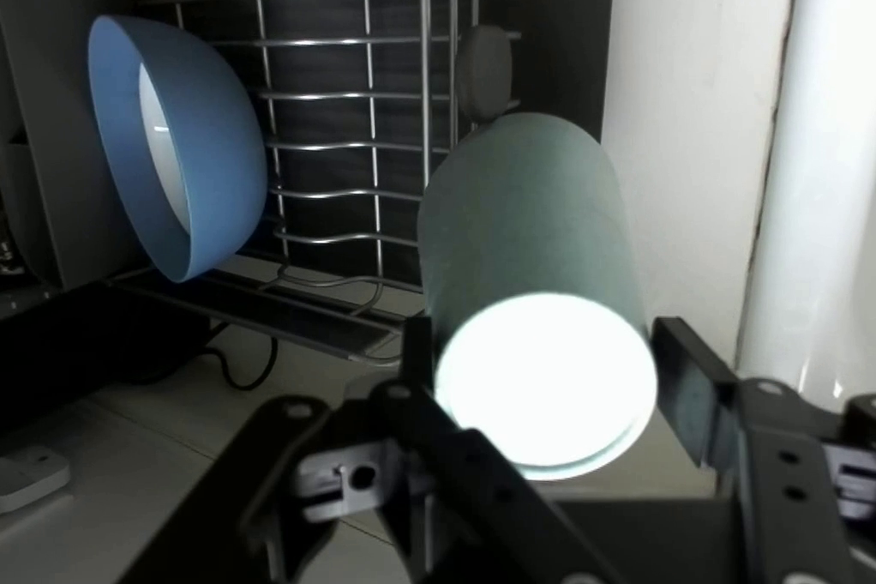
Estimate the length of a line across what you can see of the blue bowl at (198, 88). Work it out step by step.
Physical span ≈ 15.4 cm
Opposite edges: (141, 19), (222, 260)
Span in the image = √((222 - 141)² + (260 - 19)²) = 254 px
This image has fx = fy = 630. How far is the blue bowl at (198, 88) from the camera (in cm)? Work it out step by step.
Depth = focal length · physical span / span in the image = 630 · 15.4 / 254 = 38.2 cm
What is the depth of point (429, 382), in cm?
13.2
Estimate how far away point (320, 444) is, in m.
0.112
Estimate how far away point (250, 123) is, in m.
0.406
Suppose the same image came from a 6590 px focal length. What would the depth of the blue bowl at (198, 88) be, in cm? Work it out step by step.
Depth = focal length · physical span / span in the image = 6590 · 15.4 / 254 = 399.6 cm
